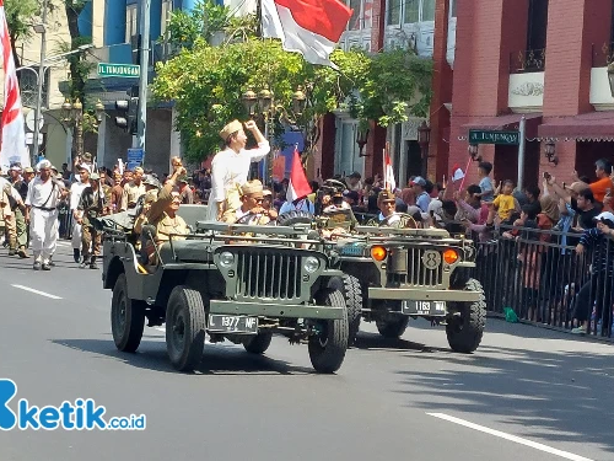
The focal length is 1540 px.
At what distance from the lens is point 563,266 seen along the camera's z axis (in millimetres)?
19464

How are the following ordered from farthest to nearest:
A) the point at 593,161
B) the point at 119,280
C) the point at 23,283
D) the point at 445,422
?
the point at 593,161, the point at 23,283, the point at 119,280, the point at 445,422

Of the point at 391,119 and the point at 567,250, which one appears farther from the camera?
the point at 391,119

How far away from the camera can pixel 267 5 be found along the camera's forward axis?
27.0 metres

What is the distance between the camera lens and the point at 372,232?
16.0 meters

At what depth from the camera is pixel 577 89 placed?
2822 cm

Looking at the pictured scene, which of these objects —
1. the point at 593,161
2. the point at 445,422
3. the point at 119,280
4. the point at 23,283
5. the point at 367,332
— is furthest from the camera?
the point at 593,161

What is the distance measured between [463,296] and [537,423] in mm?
4542

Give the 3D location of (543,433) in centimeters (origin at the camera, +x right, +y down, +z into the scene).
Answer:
(162, 139, 1061)

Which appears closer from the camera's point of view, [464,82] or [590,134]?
[590,134]

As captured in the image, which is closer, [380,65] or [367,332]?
[367,332]

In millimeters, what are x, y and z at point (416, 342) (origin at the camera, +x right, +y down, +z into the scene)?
(1219, 1239, 17113)

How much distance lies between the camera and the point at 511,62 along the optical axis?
31.2 meters

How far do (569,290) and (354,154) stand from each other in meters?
20.2

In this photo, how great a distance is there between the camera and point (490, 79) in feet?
103

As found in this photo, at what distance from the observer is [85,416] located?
1048 centimetres

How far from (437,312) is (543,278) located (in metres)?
4.67

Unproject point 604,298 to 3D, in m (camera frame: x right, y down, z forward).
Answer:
(3.56, 0.81, 18.46)

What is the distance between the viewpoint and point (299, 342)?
44.9 feet

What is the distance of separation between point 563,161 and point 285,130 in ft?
33.5

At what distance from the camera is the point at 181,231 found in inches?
552

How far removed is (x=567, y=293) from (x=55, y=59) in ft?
133

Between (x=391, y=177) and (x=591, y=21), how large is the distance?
6149 millimetres
